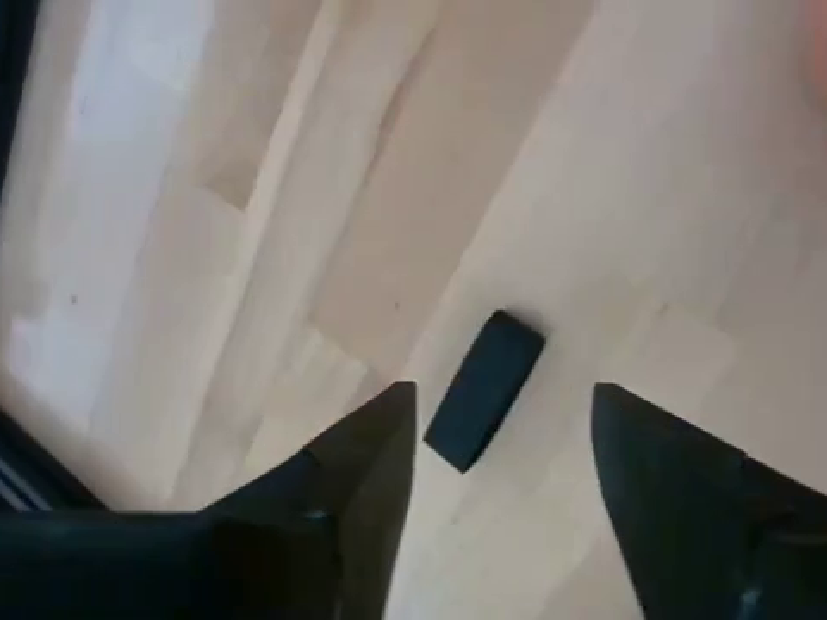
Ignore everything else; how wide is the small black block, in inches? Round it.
about 1 inch
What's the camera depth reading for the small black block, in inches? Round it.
about 8 inches
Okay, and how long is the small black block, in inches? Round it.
about 2 inches
